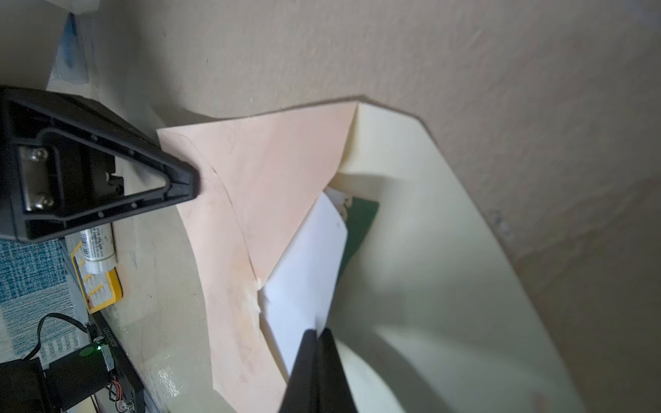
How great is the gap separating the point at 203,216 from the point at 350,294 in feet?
0.296

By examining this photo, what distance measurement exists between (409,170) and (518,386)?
6.0 centimetres

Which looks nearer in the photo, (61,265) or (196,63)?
(196,63)

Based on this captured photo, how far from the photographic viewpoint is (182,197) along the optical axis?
0.128 metres

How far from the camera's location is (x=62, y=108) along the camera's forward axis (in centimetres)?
10.9

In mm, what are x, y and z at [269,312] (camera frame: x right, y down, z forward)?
(-28, 45, 118)

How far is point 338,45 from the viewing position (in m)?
0.076

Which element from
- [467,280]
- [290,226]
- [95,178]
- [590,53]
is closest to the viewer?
[590,53]

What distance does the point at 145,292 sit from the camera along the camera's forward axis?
23.6 cm

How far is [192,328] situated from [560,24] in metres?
0.231

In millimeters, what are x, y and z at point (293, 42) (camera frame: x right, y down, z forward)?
(-13, -52, 85)

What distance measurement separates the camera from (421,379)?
0.086 m

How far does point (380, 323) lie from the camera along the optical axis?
9.1 centimetres

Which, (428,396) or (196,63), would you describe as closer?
(428,396)

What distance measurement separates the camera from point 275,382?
128 millimetres

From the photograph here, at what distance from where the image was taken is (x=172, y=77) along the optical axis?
13.2cm

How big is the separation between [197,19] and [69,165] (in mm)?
92

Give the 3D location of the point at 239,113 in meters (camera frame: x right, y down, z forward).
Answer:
(-0.039, -0.037, 0.107)

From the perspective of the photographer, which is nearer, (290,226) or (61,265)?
(290,226)

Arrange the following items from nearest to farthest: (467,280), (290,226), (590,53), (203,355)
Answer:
(590,53), (467,280), (290,226), (203,355)

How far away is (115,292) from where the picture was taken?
0.916 feet

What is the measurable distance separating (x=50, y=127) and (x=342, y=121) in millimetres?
133

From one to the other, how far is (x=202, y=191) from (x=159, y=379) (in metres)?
0.250
